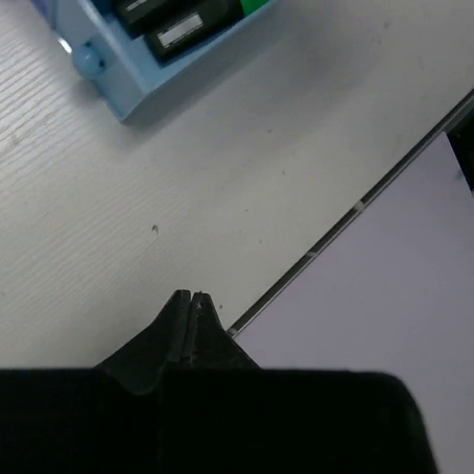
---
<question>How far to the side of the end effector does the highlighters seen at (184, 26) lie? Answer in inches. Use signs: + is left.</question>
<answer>0.5</answer>
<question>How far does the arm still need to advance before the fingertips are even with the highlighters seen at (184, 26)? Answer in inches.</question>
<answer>8.4</answer>
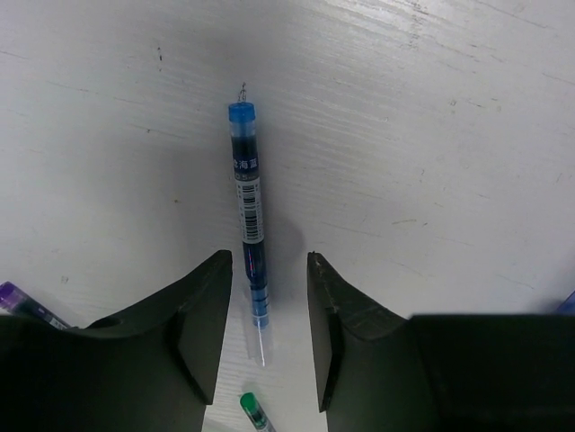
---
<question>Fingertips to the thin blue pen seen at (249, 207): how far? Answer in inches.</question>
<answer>0.9</answer>
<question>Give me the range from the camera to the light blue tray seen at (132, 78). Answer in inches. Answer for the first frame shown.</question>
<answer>8.5</answer>
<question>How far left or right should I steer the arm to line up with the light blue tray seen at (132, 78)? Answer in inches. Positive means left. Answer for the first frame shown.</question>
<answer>1.4</answer>
